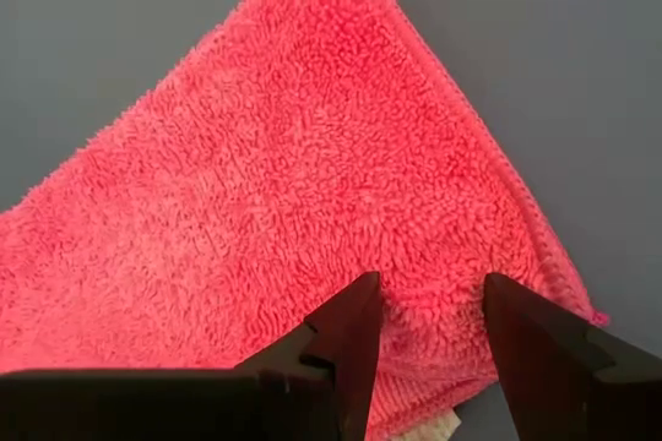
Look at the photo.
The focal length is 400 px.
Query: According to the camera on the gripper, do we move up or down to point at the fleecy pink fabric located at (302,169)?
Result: up
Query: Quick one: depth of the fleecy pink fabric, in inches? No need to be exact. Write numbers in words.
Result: five inches
